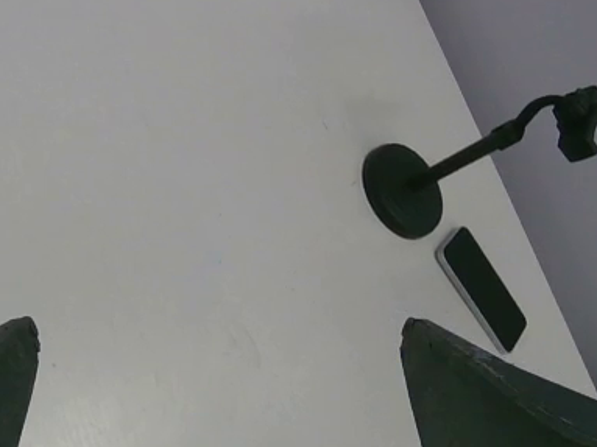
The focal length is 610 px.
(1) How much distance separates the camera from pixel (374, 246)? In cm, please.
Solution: Looks like 65.2cm.
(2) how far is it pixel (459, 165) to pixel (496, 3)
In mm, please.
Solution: ~331mm
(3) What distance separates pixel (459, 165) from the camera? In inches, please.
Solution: Its depth is about 26.0in.
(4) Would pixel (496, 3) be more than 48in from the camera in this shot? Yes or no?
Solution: no
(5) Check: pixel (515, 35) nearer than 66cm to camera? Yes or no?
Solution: no
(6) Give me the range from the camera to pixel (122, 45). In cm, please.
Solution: I'd estimate 54.0cm.
